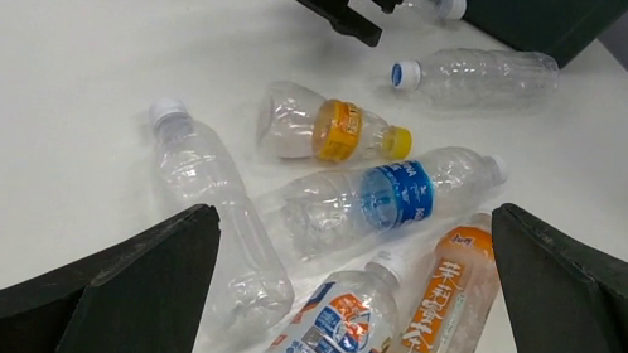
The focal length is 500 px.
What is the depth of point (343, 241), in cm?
39.7
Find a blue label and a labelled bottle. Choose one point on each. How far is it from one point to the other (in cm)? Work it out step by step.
Blue label: pixel (409, 188), depth ~ 41.6 cm
Labelled bottle: pixel (302, 125), depth ~ 43.4 cm
Offset across the image ~ 10.7 cm
Depth offset = 43.4 - 41.6 = 1.8 cm
Straight-line distance = sqrt(offset across the image**2 + depth offset**2) = sqrt(10.7**2 + 1.8**2) = 10.9 cm
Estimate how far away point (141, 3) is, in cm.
49.7
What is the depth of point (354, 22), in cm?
46.8
